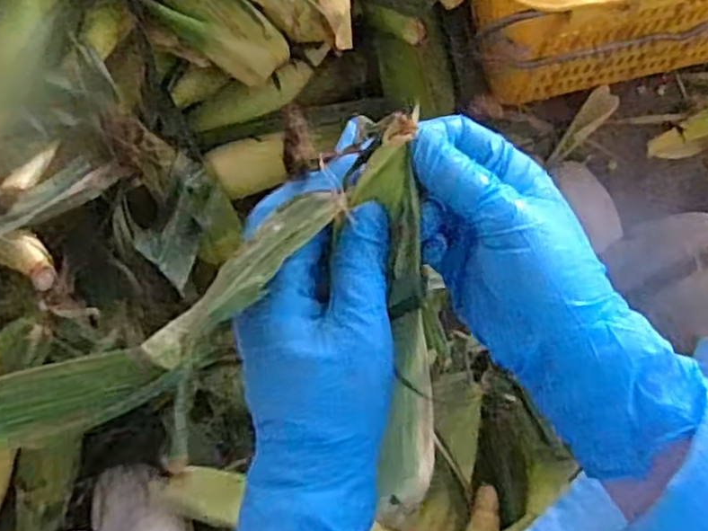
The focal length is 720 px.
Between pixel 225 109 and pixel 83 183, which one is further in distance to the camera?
pixel 225 109

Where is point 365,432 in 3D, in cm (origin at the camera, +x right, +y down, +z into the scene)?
(0.6, 6.3, 31.0)

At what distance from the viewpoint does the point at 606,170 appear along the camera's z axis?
2.850 feet

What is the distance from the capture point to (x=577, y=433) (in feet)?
1.009

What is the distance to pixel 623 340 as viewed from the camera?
288 mm

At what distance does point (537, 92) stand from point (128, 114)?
47.1cm

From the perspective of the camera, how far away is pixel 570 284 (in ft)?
0.934

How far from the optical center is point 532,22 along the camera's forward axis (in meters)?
0.646

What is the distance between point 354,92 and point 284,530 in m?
0.587

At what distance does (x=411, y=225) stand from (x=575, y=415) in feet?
0.333

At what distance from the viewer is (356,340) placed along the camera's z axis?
0.305m

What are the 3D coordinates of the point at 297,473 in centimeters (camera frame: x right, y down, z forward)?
(-2.0, 7.7, 30.6)

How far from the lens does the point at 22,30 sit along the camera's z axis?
57.9 cm

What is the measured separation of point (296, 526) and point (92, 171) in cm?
40.2

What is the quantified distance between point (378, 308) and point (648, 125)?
2.285 ft

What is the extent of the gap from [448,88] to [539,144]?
0.427 ft

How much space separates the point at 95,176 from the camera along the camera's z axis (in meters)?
0.611

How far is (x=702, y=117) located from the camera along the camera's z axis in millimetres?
855

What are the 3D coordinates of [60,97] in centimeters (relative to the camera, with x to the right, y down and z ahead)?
(-23.5, -14.0, 58.8)
